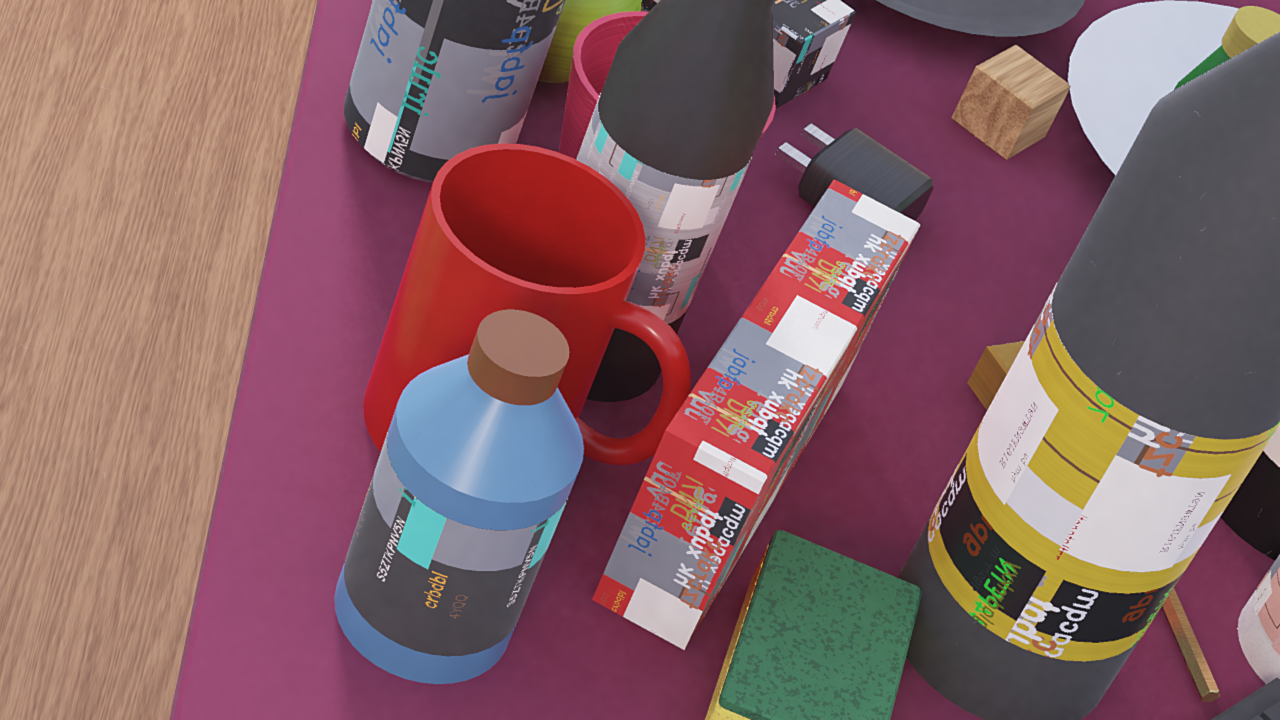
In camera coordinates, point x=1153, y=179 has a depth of 83.8 centimetres.
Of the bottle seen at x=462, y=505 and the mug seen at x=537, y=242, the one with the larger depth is the mug.
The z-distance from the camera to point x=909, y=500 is 104.3 centimetres.
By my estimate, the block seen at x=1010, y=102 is 121.6 centimetres from the camera.
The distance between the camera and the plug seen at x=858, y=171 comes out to 114.6 centimetres.
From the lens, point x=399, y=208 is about 107.8 centimetres away.
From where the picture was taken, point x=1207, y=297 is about 83.6 centimetres away.
